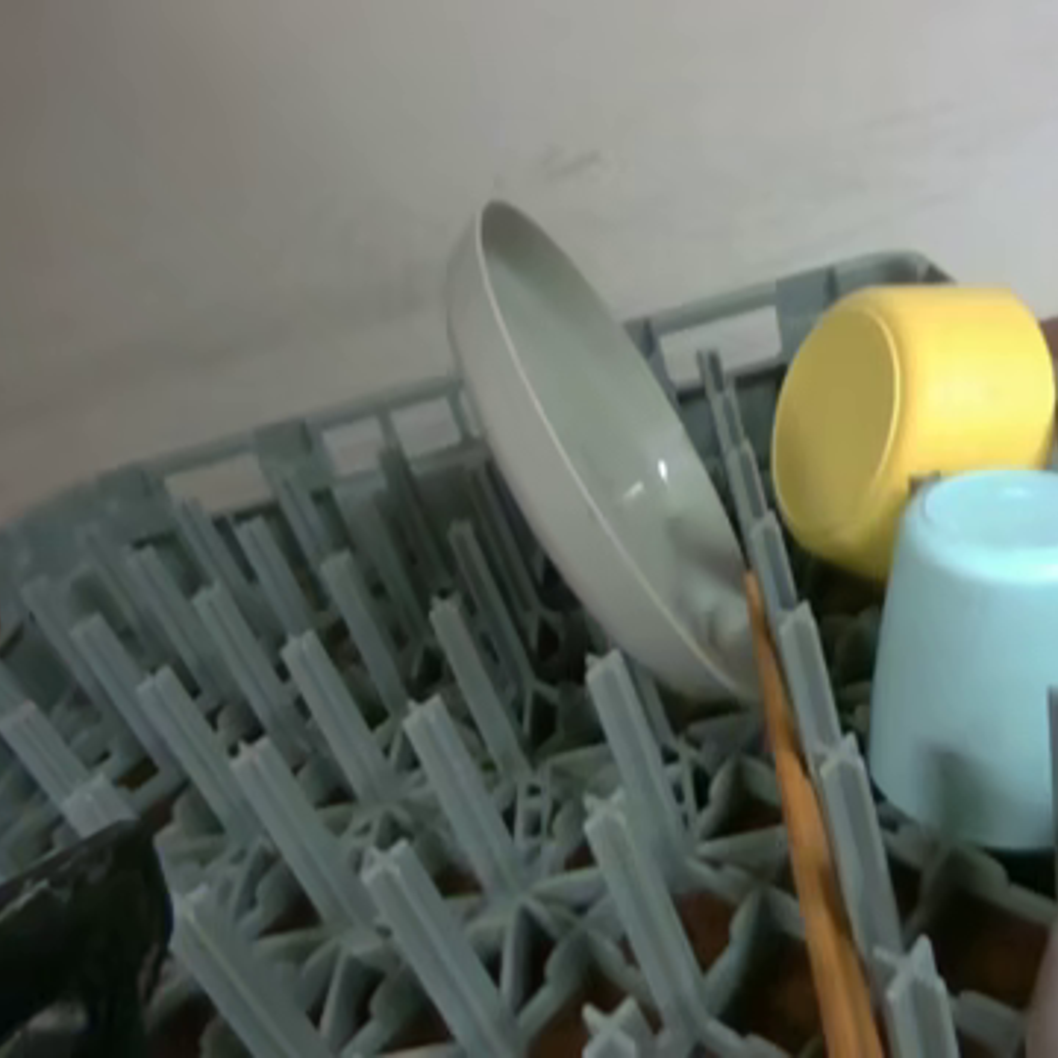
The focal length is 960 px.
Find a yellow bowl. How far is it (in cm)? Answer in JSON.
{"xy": [918, 380], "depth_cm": 30.5}
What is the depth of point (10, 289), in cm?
58.3
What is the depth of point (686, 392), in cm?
49.5
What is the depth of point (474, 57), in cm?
52.5
